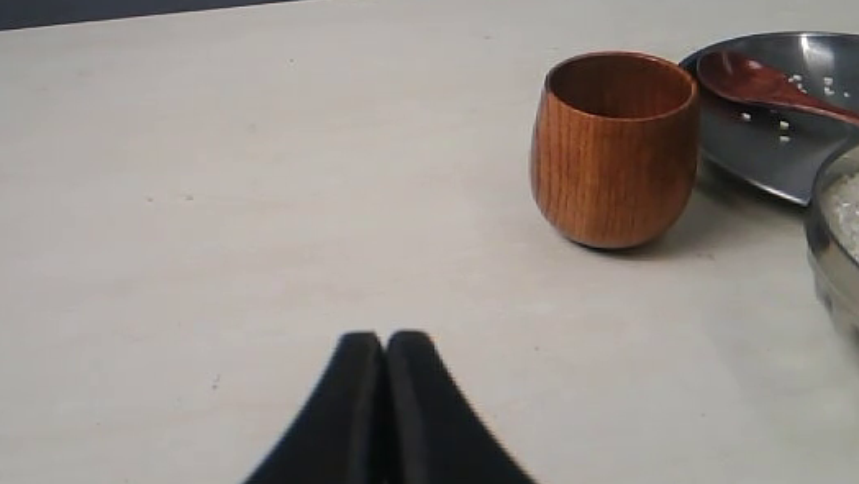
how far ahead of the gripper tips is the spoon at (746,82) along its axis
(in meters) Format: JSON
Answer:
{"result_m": 0.365}
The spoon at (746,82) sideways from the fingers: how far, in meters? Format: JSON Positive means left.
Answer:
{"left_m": -0.216}
